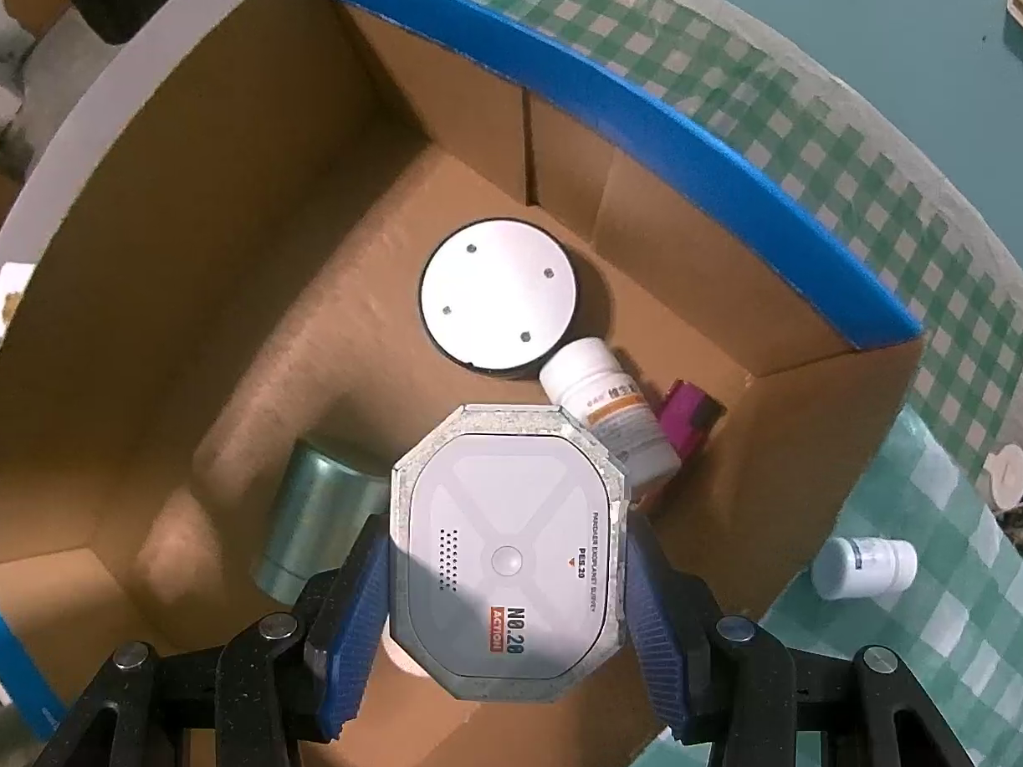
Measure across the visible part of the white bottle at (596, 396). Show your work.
Actual size: about 5.9 cm
Opposite edges: (560, 349), (663, 482)
Size in the image = sqrt((663 - 560)^2 + (482 - 349)^2) = 168 px
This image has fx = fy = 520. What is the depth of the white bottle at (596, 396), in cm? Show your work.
Depth = focal length * actual size / size in the image = 520 * 5.9 / 168 = 18.3 cm
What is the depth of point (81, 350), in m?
0.154
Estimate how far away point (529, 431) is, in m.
0.110
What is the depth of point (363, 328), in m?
0.217
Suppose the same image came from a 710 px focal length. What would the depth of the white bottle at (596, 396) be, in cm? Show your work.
Depth = focal length * actual size / size in the image = 710 * 5.9 / 168 = 24.9 cm
